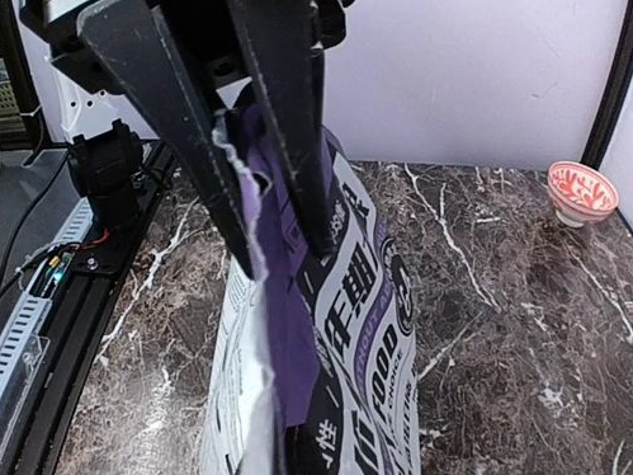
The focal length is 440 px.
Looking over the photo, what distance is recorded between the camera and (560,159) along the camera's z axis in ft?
2.314

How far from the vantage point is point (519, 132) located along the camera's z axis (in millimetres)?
676

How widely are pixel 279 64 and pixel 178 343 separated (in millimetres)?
377

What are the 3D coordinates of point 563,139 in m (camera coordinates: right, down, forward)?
(0.443, -0.169, 0.677)

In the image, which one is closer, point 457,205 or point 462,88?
point 457,205

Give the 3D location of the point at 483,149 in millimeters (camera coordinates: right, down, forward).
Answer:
(290, -148, 702)

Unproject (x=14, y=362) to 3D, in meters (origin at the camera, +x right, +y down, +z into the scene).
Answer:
(-0.315, 0.136, 0.369)

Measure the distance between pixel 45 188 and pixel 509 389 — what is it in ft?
2.109

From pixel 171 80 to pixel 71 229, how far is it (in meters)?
0.526

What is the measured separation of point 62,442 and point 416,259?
42.7 centimetres

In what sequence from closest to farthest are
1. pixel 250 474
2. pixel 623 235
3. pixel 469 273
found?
pixel 250 474 < pixel 469 273 < pixel 623 235

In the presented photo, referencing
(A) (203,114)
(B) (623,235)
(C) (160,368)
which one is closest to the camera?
(A) (203,114)

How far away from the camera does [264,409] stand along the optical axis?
7.2cm

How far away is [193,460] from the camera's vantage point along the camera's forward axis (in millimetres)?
325

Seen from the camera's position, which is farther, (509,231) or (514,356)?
(509,231)

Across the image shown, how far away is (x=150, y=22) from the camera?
0.085m

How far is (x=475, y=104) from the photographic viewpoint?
64.9 cm

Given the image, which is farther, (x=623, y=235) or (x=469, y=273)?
(x=623, y=235)

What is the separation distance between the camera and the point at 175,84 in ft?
0.290

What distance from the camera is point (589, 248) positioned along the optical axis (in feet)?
1.728

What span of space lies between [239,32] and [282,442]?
0.276ft

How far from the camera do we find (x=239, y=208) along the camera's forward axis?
9.6 cm

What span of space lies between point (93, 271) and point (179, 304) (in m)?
0.121
